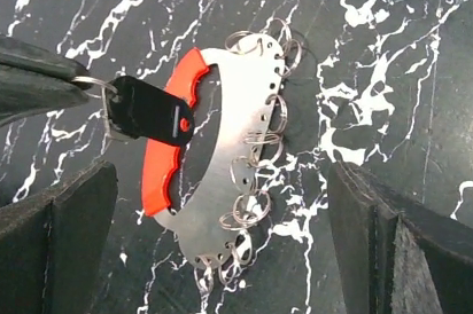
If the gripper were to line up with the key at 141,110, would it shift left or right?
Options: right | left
left

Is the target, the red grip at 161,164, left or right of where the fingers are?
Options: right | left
left

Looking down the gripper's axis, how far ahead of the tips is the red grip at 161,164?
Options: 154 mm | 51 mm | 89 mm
89 mm

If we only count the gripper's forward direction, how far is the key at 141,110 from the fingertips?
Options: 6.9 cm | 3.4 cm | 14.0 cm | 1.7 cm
3.4 cm

